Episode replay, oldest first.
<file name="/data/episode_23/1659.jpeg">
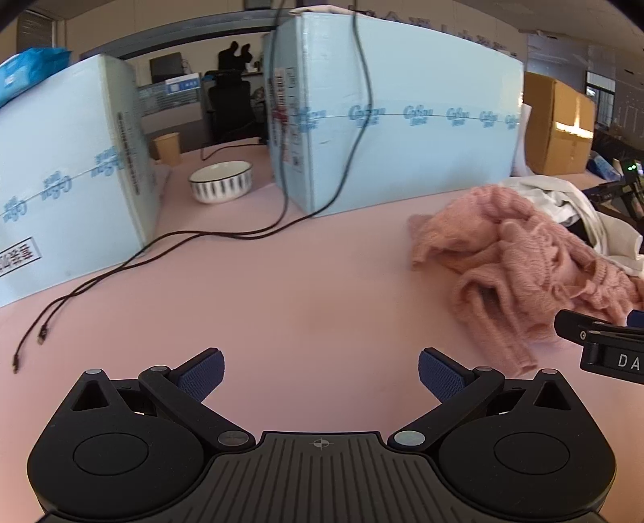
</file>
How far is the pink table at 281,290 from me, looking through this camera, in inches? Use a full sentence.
By my estimate, the pink table at 281,290 is 11.5in from the camera.

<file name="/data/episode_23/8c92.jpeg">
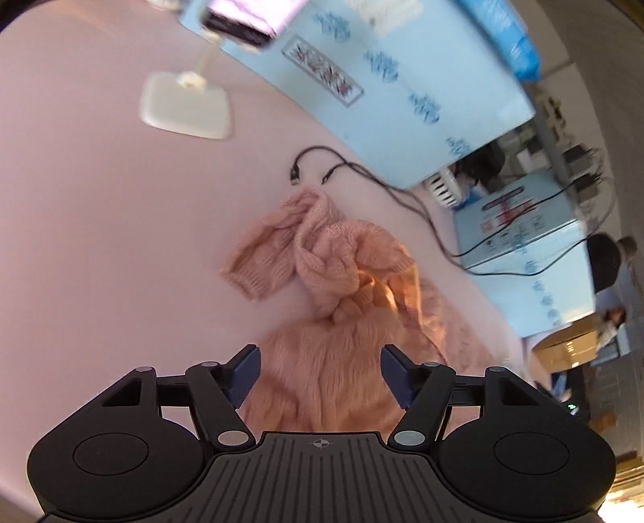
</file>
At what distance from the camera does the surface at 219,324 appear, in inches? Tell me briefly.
The depth of the surface at 219,324 is 8.2in.

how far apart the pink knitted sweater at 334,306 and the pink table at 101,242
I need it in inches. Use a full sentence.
The Euclidean distance from the pink knitted sweater at 334,306 to the pink table at 101,242 measures 7.7in.

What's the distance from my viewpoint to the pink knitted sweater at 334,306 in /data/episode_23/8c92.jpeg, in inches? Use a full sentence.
By my estimate, the pink knitted sweater at 334,306 in /data/episode_23/8c92.jpeg is 10.3in from the camera.

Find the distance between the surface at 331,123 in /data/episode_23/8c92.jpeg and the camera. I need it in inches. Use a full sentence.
The image puts the surface at 331,123 in /data/episode_23/8c92.jpeg at a depth of 16.0in.

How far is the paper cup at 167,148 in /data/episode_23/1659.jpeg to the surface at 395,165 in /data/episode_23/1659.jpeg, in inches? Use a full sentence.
As the crow flies, the paper cup at 167,148 in /data/episode_23/1659.jpeg to the surface at 395,165 in /data/episode_23/1659.jpeg is 24.9in.

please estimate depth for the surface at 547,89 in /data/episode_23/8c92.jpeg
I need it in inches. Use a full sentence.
The range from the camera to the surface at 547,89 in /data/episode_23/8c92.jpeg is 94.7in.

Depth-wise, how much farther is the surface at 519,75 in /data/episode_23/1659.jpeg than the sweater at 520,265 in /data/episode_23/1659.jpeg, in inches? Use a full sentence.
From the viewpoint, the surface at 519,75 in /data/episode_23/1659.jpeg is farther than the sweater at 520,265 in /data/episode_23/1659.jpeg by approximately 7.0in.

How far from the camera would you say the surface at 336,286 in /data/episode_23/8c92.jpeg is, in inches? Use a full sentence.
The surface at 336,286 in /data/episode_23/8c92.jpeg lies at roughly 9.9in from the camera.

